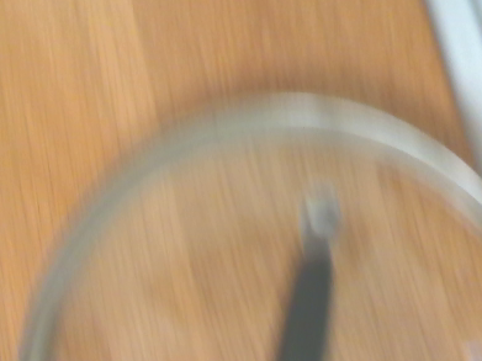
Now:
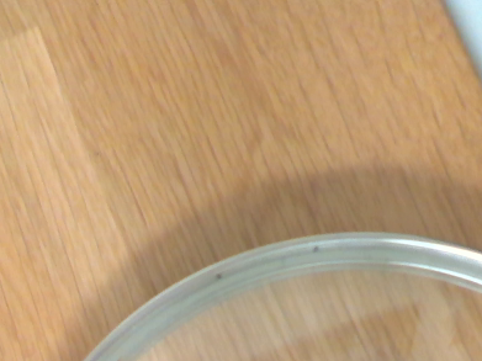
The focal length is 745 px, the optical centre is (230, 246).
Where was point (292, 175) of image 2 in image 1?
[280, 58]
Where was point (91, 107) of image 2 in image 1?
[144, 0]
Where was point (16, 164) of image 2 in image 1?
[88, 34]
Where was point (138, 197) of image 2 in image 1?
[169, 64]
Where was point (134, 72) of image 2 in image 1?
out of view
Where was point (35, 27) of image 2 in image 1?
out of view
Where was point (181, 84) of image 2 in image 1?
out of view
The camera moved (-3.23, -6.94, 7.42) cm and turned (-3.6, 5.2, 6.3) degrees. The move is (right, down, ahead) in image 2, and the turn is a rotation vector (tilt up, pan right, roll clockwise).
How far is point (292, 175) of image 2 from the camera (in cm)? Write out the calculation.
Same point in image 1: (280, 58)
Lens distortion: small
With the camera's turn undone = (280, 58) rotated by (3.6, -5.2, -6.3) degrees = (189, 7)
Shift in y = 7 - 175 = -168 px
Pixels from centre = 7 - 246 = -239 px
Depth = (focal length · move down - pixels from centre · move ahead) / shift = (745 · (-6.94) - (-239) · 7.42) / (-168) = (-5170.3 - (-1773.38)) / (-168) = -3396.92 / (-168) = 20.2 cm
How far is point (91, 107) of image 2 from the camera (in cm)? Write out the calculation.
Same point in image 1: (144, 0)
Lens distortion: small
With the camera's turn undone = (144, 0) rotated by (3.6, -5.2, -6.3) degrees = (41, -42)
Shift in y = -42 - 107 = -149 px
Pixels from centre = -42 - 246 = -288 px
Depth = (focal length · move down - pixels from centre · move ahead) / shift = (745 · (-6.94) - (-288) · 7.42) / (-149) = (-5170.3 - (-2136.96)) / (-149) = -3033.34 / (-149) = 20.4 cm
